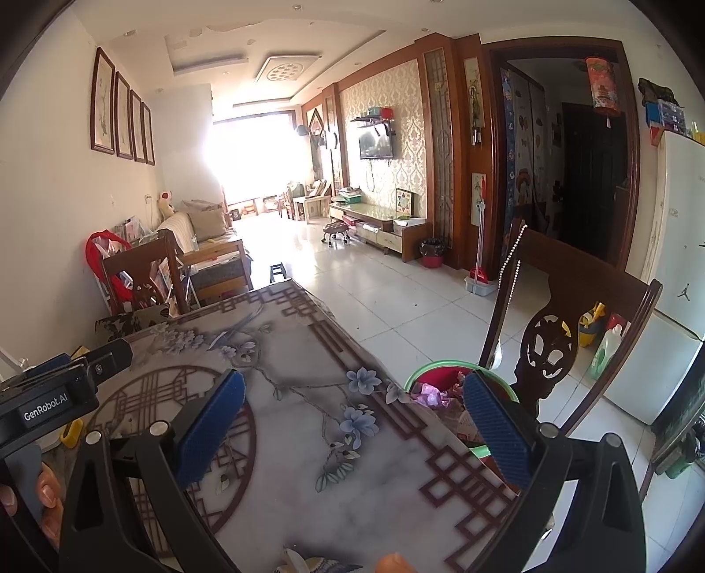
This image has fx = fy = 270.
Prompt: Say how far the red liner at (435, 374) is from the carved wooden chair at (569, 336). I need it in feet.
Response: Looks like 1.1 feet.

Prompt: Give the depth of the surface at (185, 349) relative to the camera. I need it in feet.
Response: Around 1.8 feet.

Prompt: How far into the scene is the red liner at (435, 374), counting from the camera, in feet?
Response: Close to 1.9 feet.

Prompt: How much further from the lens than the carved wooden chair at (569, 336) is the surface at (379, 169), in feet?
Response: Around 9.2 feet, I think.

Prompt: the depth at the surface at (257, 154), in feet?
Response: Its depth is about 15.4 feet.

